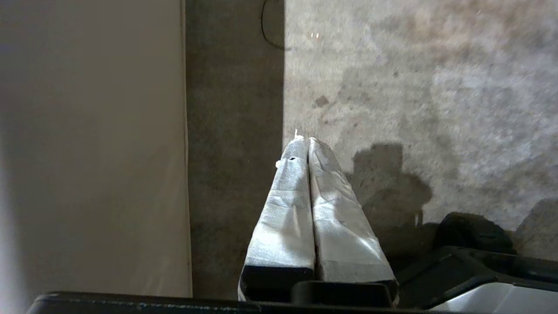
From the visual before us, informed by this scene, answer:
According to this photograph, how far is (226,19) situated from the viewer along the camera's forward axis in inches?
19.35

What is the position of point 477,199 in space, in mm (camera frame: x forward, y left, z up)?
(536, -379, -73)

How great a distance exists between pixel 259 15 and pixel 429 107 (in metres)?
0.344

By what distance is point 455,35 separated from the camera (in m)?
0.484

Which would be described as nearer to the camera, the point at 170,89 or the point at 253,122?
the point at 170,89

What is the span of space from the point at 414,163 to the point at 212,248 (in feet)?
1.407

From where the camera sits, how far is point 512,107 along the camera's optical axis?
19.78 inches

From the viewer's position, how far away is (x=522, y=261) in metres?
0.344

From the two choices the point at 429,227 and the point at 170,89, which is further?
the point at 429,227

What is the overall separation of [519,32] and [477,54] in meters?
0.074

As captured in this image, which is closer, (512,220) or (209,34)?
(209,34)

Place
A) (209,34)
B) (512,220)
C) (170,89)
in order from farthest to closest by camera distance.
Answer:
1. (512,220)
2. (209,34)
3. (170,89)

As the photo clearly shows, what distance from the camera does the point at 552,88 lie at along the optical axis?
494mm

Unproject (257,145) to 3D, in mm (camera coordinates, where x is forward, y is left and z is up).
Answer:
(530, 41, 30)

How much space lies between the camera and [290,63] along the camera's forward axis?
50.2 cm

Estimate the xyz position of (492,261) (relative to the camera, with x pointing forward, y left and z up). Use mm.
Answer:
(344, -262, -122)

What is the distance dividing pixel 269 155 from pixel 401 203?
271mm

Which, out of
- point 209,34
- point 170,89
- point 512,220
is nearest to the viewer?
point 170,89

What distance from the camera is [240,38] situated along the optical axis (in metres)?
0.497

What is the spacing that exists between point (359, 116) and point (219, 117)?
258 mm

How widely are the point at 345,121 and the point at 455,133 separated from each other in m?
0.204

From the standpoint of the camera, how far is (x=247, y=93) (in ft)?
1.684

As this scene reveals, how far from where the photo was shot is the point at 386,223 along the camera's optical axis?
0.552 m
